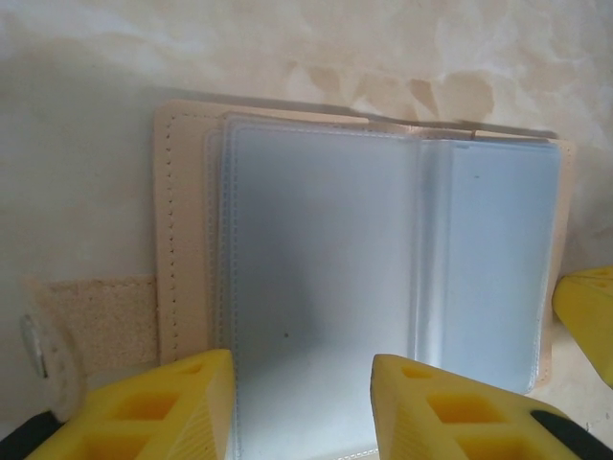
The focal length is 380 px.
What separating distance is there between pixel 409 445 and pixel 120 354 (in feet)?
0.22

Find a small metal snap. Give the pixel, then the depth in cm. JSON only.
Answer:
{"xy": [34, 345], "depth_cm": 8.2}

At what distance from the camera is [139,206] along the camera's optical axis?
0.09m

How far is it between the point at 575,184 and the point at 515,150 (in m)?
0.06

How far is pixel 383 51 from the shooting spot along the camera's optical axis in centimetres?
11.5

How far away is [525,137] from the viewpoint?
14.7 cm

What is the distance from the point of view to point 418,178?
116 millimetres

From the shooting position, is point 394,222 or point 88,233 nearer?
point 88,233

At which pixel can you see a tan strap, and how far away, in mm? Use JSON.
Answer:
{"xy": [96, 325], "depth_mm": 87}

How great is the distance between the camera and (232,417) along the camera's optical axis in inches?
3.88

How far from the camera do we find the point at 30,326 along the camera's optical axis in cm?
8.1

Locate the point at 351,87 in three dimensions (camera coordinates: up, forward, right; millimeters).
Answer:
(43, 112, 15)

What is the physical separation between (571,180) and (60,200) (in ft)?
0.62

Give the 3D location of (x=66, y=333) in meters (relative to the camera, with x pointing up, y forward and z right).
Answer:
(-0.022, 0.084, -0.053)

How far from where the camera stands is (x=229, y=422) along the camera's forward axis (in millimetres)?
90

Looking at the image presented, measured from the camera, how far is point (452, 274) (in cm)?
12.3

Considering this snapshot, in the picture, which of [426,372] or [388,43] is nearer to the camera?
[426,372]

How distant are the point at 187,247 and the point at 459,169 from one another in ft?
0.28

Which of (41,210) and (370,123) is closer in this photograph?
(41,210)
